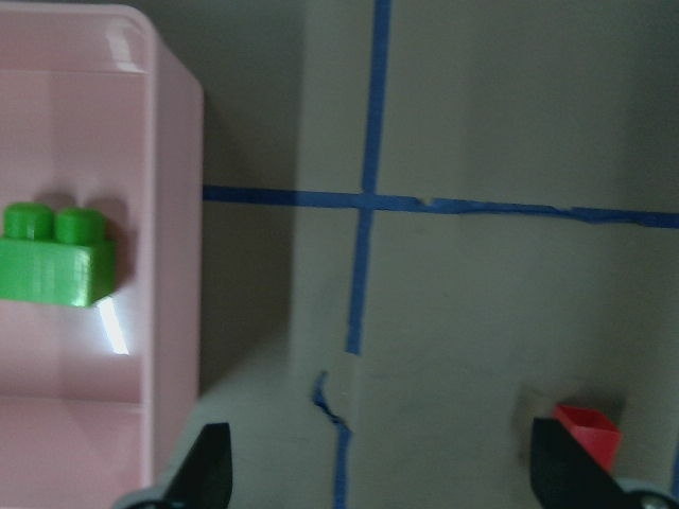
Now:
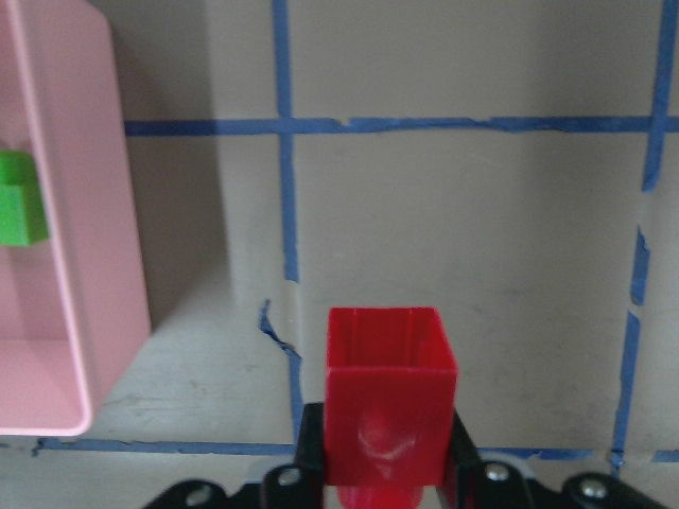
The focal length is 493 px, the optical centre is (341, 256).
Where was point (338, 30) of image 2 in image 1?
[430, 110]
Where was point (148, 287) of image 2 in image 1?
[202, 352]
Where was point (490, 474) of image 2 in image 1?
on the gripper
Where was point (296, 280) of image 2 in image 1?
[357, 353]
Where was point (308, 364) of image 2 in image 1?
[358, 439]
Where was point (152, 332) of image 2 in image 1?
[198, 399]
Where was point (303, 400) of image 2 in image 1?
[348, 476]
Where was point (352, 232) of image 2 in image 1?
[422, 310]
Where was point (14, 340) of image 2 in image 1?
[48, 399]
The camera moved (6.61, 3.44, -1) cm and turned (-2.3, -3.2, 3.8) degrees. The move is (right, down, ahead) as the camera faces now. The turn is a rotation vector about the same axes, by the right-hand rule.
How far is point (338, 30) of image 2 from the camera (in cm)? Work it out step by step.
In image 1: (430, 110)
Lens distortion: small
Corrected for the turn = (430, 110) rotated by (2.3, 3.2, -3.8) degrees = (449, 80)
Disparity in x = 449 - 338 = 111 px
Pixels from centre = 449 - 341 = 108 px
Depth = (focal length * move right - pixels from centre * move ahead) / disparity = (493 * 6.61 - 108 * (-1)) / 111 = (3258.73 - (-108)) / 111 = 3366.73 / 111 = 30.3 cm
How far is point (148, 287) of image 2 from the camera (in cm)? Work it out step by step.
In image 1: (202, 352)
Lens distortion: small
Corrected for the turn = (202, 352) rotated by (2.3, 3.2, -3.8) degrees = (238, 338)
Disparity in x = 238 - 148 = 90 px
Pixels from centre = 238 - 341 = -103 px
Depth = (focal length * move right - pixels from centre * move ahead) / disparity = (493 * 6.61 - (-103) * (-1)) / 90 = (3258.73 - 103) / 90 = 3155.73 / 90 = 35.1 cm
